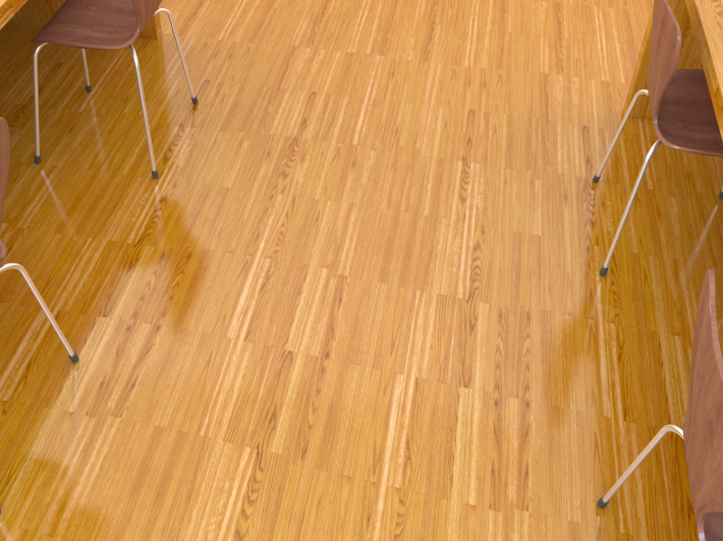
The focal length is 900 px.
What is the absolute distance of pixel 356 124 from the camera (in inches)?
112

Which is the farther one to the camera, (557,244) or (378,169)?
(378,169)

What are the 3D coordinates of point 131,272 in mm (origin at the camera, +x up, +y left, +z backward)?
(-4, 591, -2306)

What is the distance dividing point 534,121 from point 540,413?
3.91 feet

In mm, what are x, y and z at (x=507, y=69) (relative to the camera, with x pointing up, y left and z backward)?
(699, -507, -3141)

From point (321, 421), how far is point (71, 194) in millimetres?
1059

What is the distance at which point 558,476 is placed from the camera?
192 cm

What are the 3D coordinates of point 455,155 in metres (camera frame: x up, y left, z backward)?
(0.35, -0.29, -2.75)

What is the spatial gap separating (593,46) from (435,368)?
67.2 inches

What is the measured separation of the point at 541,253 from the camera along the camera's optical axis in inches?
95.9

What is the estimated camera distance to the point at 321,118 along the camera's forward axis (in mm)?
2866

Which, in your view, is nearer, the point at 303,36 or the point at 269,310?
the point at 269,310

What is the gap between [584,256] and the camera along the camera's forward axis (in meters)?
2.43

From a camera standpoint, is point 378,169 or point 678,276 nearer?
point 678,276

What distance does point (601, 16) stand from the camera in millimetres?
3464

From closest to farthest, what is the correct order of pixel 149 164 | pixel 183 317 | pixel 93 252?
pixel 183 317 → pixel 93 252 → pixel 149 164

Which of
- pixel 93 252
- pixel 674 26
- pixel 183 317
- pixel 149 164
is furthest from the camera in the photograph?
pixel 149 164

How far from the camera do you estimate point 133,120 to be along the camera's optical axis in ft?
9.22

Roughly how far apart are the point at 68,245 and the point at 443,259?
0.99 metres

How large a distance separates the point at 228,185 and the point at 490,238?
29.9 inches

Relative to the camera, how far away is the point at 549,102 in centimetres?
300

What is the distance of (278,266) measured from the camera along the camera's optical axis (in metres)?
2.35

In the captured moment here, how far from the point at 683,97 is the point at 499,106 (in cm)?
73
